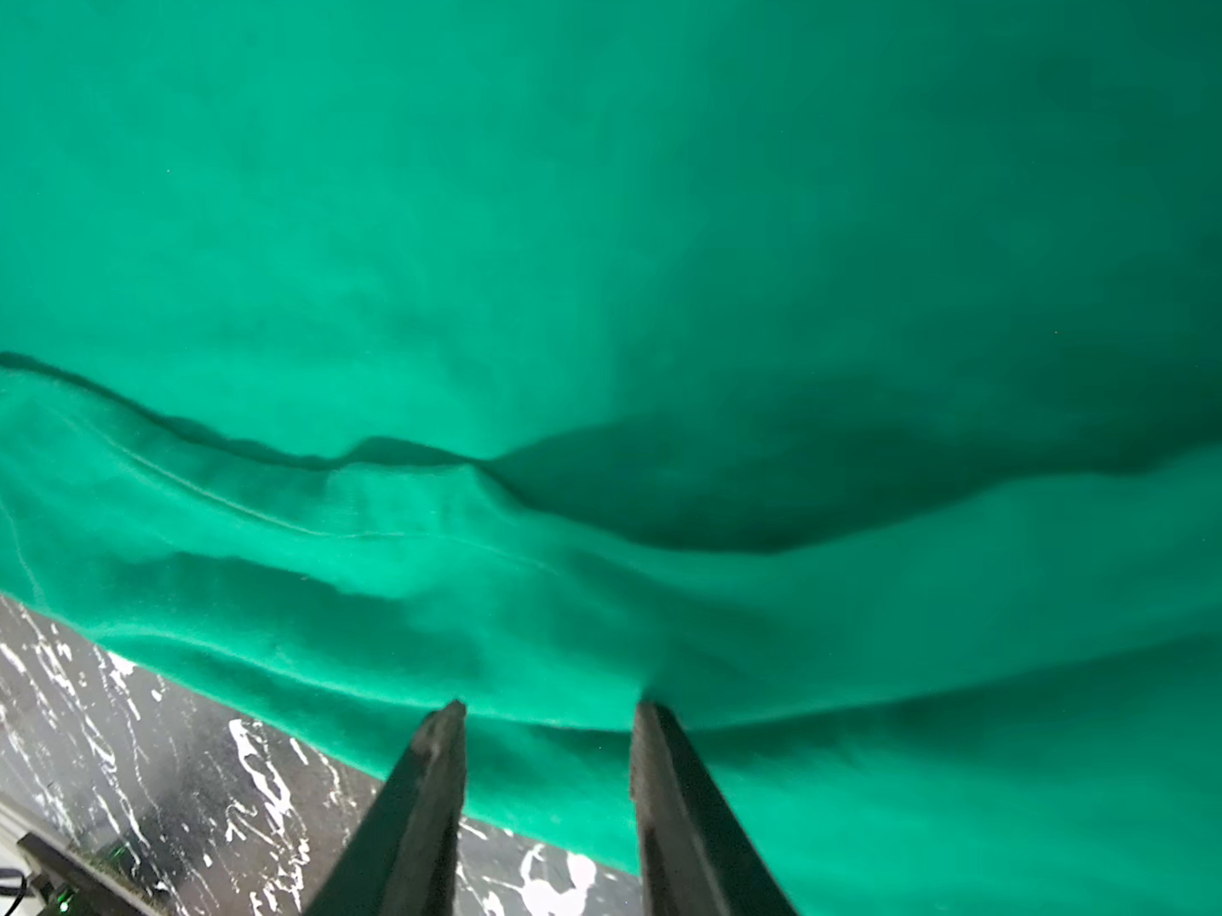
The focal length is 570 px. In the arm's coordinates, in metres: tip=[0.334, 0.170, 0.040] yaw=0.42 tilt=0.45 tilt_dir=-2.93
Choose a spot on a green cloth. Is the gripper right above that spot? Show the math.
Green cloth: pixel (730, 304)
Going straight down, the gripper lands at: (597, 655)
Gap right in the image ≈ 0.017 m
Gap up in the image ≈ 0.065 m
Image right, in the arm's axes = (cos(yaw), sin(yaw)) = (cos(0.42), sin(0.42)) = (0.913, 0.408)
Image up, in the arm's axes = (-sin(yaw), cos(yaw)) = (-0.408, 0.913)
Move = gap right × image right + gap up × image up = 0.017 × (0.913, 0.408) + 0.065 × (-0.408, 0.913) = (-0.011, 0.066) m
Target = tip + move = (0.334, 0.170) + (-0.011, 0.066) = (0.323, 0.236) m
Distance to move = √((-0.011)² + 0.066²) = 0.067 m
Lined up (within 0.02 m)? 0.067 ≥ 0.02, so no
